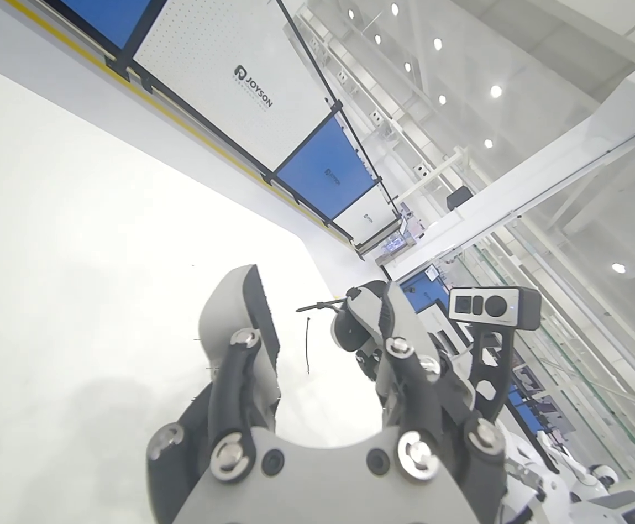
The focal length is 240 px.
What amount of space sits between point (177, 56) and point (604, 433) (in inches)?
248.70

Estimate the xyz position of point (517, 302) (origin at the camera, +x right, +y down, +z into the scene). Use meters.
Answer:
(0.162, 0.033, 0.197)

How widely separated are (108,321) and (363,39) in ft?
20.109

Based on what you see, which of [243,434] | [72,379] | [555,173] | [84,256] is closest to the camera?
[243,434]

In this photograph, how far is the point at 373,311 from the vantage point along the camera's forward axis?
170 millimetres

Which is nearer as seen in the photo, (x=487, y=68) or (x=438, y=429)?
(x=438, y=429)

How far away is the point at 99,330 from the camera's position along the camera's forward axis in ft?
0.676

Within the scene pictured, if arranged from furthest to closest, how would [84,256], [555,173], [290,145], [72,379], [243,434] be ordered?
[555,173] > [290,145] > [84,256] > [72,379] > [243,434]

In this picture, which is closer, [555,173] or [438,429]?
[438,429]

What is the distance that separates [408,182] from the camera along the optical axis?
431.3 cm

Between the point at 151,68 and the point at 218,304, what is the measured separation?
1.747 m

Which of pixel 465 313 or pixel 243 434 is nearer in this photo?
pixel 243 434

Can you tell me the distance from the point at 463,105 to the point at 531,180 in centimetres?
199.0

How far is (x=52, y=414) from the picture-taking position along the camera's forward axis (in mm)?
159

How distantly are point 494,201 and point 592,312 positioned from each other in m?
2.587

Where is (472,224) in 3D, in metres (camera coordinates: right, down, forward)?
(1.765, -0.418, 2.801)

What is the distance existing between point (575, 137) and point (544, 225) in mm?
1780

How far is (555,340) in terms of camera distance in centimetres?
382.5

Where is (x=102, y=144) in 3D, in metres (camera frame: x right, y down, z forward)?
(-0.263, -0.143, 0.308)

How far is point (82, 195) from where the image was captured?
0.255m

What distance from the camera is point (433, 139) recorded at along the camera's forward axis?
4.287 m

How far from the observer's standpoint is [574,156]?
2192 mm

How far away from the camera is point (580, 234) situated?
10.791 feet
